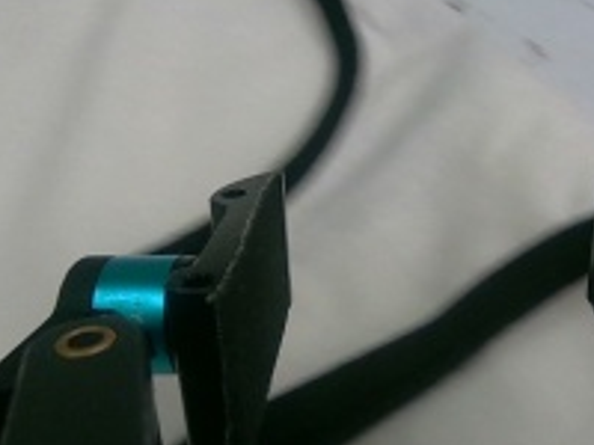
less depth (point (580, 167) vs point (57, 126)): point (580, 167)
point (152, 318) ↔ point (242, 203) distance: 0.9 inches
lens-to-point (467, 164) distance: 6.7 inches
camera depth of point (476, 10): 8.2 inches
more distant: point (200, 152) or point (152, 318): point (200, 152)
